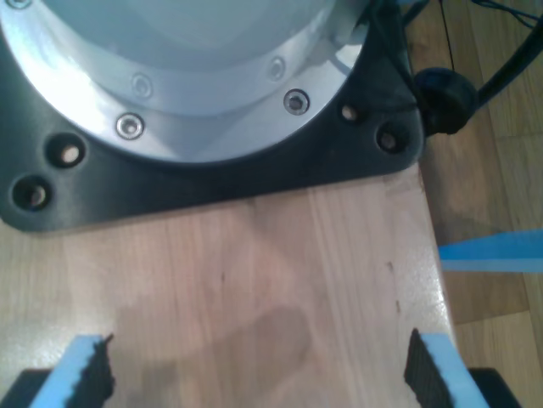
<question>Work out how far the spot at pixel (199, 288) is from the camera's viewpoint. Use a full sentence.</question>
<answer>The photo places the spot at pixel (199, 288) at a depth of 17.7cm.</answer>
<question>I want to know how far the spot at pixel (490, 391) is from the camera. Use a full sentence.</question>
<answer>From the lens, the spot at pixel (490, 391) is about 11.2cm away.</answer>
<question>From the spot at pixel (297, 382), how far is the spot at pixel (199, 288)? Reply in plain English.</question>
<answer>Straight-line distance, the spot at pixel (297, 382) to the spot at pixel (199, 288): 4.6cm.</answer>
<question>Straight-line distance, the spot at pixel (47, 76) to the spot at pixel (320, 317)? Use a full sentence.</question>
<answer>The estimated distance from the spot at pixel (320, 317) to the spot at pixel (47, 76) is 11.8cm.</answer>
<question>Who's farther from the camera here, the spot at pixel (47, 76) or the spot at pixel (477, 65)? Use a full sentence.</question>
<answer>Of the spot at pixel (47, 76) and the spot at pixel (477, 65), the one sitting further away is the spot at pixel (477, 65).</answer>
<question>Not the pixel distance, the real one: how far is the spot at pixel (490, 391) from the spot at pixel (477, 65)? Use a full sentence.</question>
<answer>Going straight from the spot at pixel (490, 391) to the spot at pixel (477, 65) covers 100.6cm.</answer>
